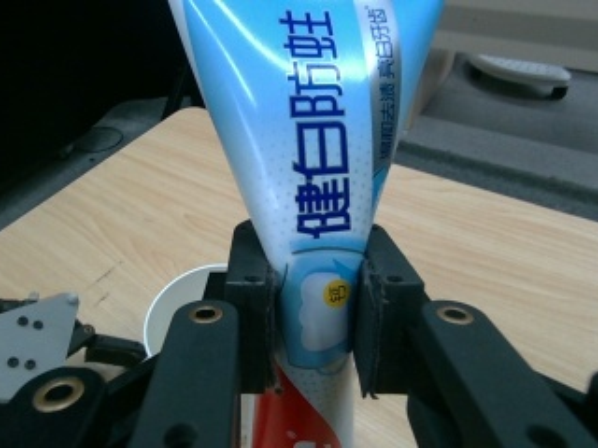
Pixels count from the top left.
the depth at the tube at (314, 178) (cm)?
8.0 cm from the camera.
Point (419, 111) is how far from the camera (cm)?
Roughly 174.8 cm.
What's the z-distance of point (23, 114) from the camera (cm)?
Maybe 130.3 cm.
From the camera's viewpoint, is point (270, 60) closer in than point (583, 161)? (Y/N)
Y
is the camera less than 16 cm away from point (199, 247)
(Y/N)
N
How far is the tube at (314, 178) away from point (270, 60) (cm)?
That's roughly 2.4 cm.
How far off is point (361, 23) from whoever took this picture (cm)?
Depth: 8.1 cm.
